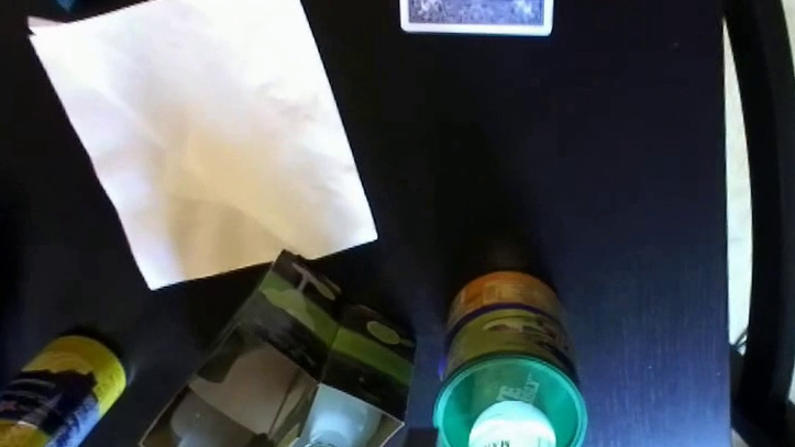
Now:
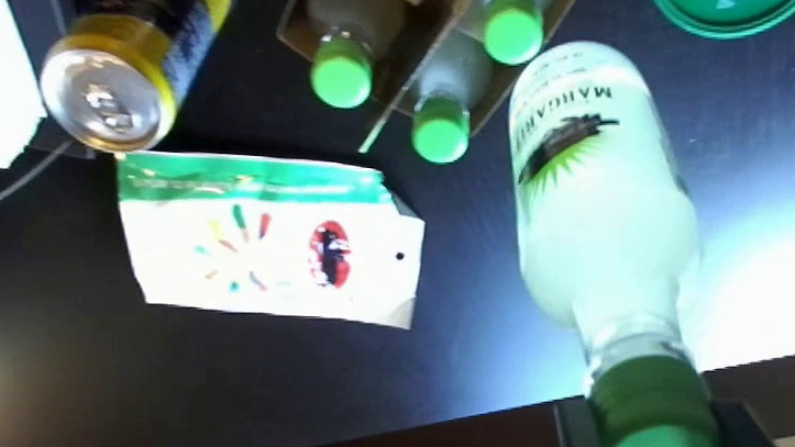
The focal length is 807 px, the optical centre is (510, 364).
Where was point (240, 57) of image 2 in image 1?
[126, 424]
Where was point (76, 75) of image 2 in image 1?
out of view
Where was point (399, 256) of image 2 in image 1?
out of view
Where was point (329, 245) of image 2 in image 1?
out of view
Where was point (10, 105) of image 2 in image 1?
out of view
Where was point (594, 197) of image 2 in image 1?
out of view
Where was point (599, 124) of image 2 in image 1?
out of view
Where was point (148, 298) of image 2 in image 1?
out of view
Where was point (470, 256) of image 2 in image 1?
out of view
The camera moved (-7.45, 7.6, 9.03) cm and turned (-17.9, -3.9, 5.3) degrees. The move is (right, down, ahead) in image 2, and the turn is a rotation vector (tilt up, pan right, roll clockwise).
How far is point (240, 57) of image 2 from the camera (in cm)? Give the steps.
Match in image 1: (126, 424)
Lens distortion: small
With the camera's turn undone = (126, 424) rotated by (17.9, 3.9, -5.3) degrees = (180, 203)
Shift in y = 203 - 57 = 146 px
Pixels from centre = 203 - 364 = -161 px
Depth = (focal length * move down - pixels from centre * move ahead) / shift = (807 * 7.6 - (-161) * 9.03) / 146 = (6133.2 - (-1453.83)) / 146 = 7587.03 / 146 = 52.0 cm
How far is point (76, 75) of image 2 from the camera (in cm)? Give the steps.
Match in image 1: out of view, so can't triangulate
Estimated depth ~ 37.5 cm
